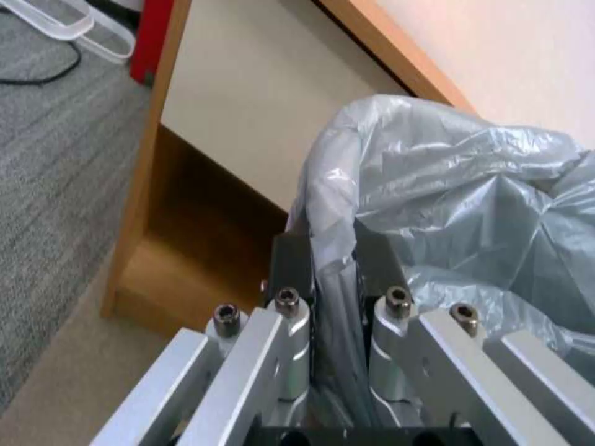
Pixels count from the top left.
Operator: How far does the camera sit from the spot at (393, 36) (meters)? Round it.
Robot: Its depth is about 0.26 meters.
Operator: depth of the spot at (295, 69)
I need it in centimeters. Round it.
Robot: Depth: 25 centimeters.
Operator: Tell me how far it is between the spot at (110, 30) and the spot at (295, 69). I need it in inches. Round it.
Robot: 31 inches
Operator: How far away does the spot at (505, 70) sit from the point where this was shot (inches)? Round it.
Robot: The spot at (505, 70) sits about 23 inches away.
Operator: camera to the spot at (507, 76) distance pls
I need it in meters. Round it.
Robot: Close to 0.58 meters.
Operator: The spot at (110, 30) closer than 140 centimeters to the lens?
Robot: yes
